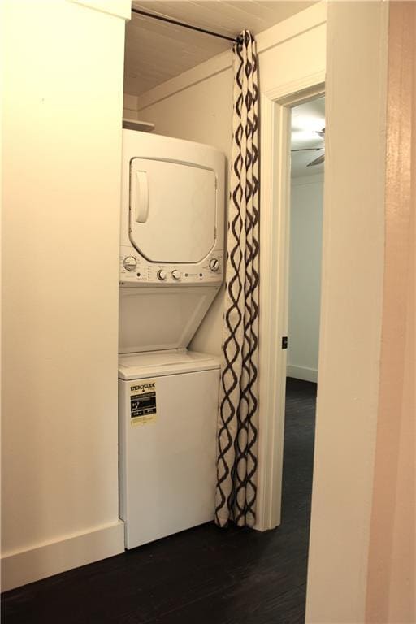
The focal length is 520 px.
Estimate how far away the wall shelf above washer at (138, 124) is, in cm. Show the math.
Edge pixels: (122, 123), (154, 128)
Real size ≈ 18.1 cm
Size in pixels = √((154 − 122)² + (128 − 123)²) = 32 px
Distance from the camera = focal length × real size ÷ size in pixels = 520 × 18.1 ÷ 32 = 294.1 cm
